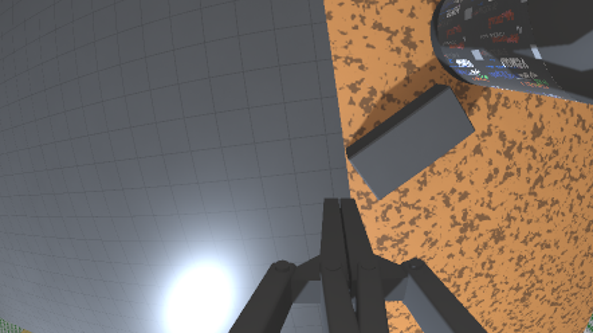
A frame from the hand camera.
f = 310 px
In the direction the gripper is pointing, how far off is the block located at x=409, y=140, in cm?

4.2

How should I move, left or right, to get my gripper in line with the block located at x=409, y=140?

right

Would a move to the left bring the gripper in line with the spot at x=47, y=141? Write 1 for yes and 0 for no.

1

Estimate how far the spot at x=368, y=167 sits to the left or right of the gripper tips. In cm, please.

right 2.0

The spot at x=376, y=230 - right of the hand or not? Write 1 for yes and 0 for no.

1

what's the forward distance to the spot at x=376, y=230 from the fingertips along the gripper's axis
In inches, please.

2.6

